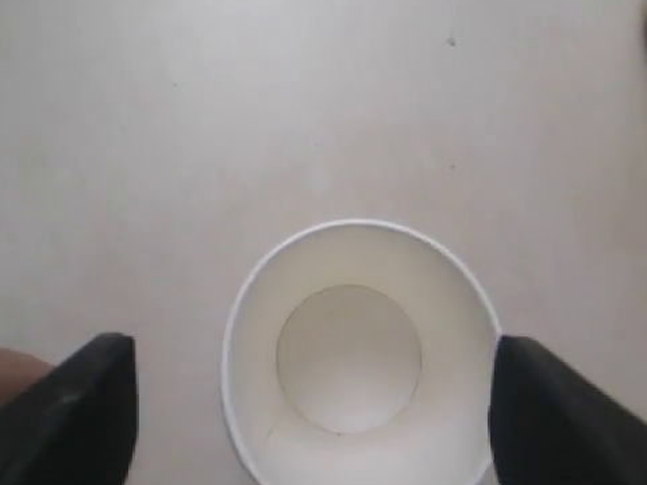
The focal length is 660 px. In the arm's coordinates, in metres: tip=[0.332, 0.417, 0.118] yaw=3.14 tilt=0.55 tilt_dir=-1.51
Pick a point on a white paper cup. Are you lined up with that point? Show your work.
White paper cup: at (359, 339)
Going straight down, the gripper lands at: (324, 356)
Error right in the picture ≈ 0.014 m
Error up in the picture ≈ 0.007 m
Picture right, in the arm's axes = (cos(yaw), sin(yaw)) = (cos(3.14), sin(3.14)) = (-1.000, 0.002)
Picture up, in the arm's axes = (-sin(yaw), cos(yaw)) = (-0.002, -1.000)
Move = error right * picture right + error up * picture up = 0.014 * (-1.000, 0.002) + 0.007 * (-0.002, -1.000) = (-0.014, -0.007) m
Target = tip + move = (0.332, 0.417) + (-0.014, -0.007) = (0.318, 0.410) m
Distance to move = sqrt((-0.014)^2 + (-0.007)^2) = 0.016 m
Lined up (within 0.02 m)? 0.016 < 0.02, so yes
